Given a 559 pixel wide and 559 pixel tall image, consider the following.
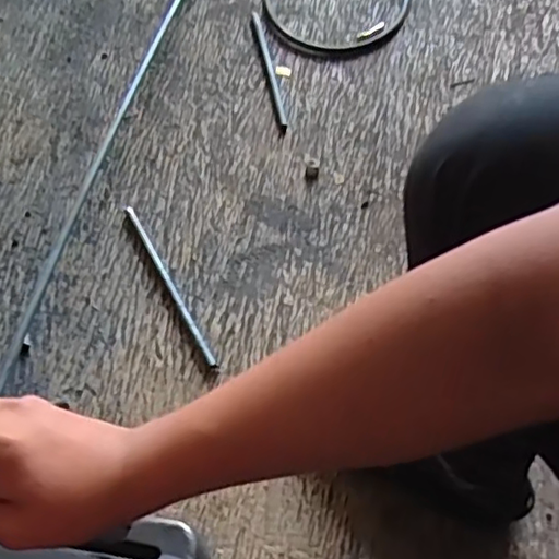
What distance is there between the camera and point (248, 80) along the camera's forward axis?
100.4 cm

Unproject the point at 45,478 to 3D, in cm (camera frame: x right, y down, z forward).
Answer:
(-12.1, 10.3, 34.6)

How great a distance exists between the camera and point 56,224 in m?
0.871

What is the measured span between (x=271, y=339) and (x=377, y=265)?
0.165 meters

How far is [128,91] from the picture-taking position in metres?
0.992

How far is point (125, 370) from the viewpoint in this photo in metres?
0.771

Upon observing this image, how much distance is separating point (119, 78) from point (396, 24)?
43.5 centimetres

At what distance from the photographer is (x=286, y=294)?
82.0cm

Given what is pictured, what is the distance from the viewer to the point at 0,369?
0.768m

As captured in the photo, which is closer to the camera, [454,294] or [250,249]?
[454,294]

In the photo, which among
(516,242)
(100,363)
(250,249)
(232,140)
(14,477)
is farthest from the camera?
(232,140)

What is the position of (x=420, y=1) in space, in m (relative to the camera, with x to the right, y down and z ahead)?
(0.225, -0.443, 1.081)

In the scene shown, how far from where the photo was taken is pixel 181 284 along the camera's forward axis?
823 millimetres

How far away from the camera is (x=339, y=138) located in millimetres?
942

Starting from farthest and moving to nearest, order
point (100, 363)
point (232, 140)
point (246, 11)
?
point (246, 11)
point (232, 140)
point (100, 363)

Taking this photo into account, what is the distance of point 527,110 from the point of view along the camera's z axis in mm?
321

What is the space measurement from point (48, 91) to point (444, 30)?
616 millimetres

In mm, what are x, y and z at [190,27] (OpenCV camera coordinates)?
(-140, -397, 1058)

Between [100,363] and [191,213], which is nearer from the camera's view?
[100,363]

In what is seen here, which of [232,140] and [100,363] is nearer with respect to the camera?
[100,363]

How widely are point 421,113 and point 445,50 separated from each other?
0.147 m

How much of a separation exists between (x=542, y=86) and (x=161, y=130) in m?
0.701

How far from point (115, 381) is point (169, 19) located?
2.029 feet
